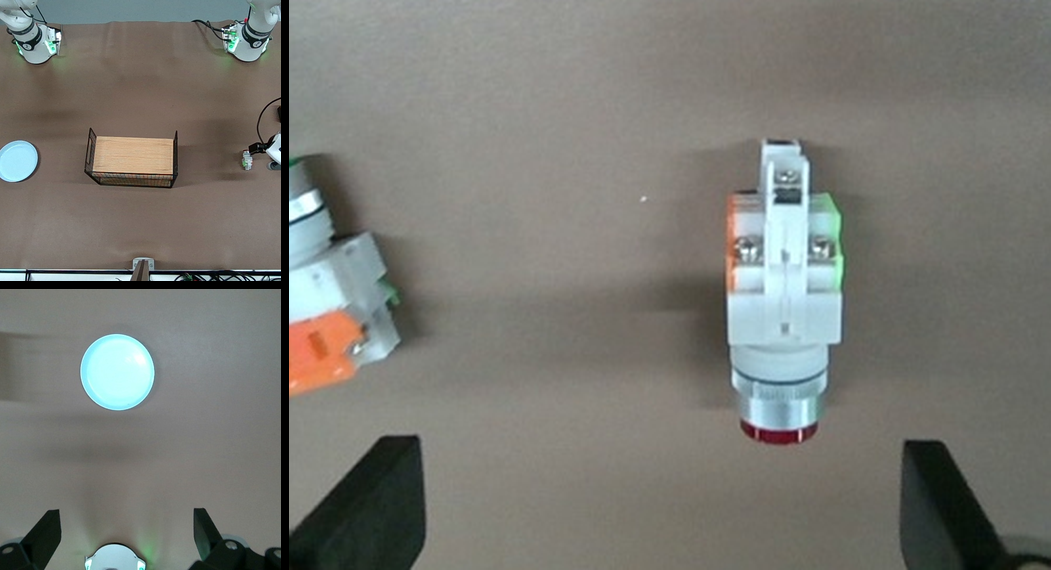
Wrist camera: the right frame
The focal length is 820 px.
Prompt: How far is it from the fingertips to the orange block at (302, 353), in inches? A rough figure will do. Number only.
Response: 5

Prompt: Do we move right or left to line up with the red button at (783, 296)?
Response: right

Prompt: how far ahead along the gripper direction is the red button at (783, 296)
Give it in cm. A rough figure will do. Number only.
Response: 5

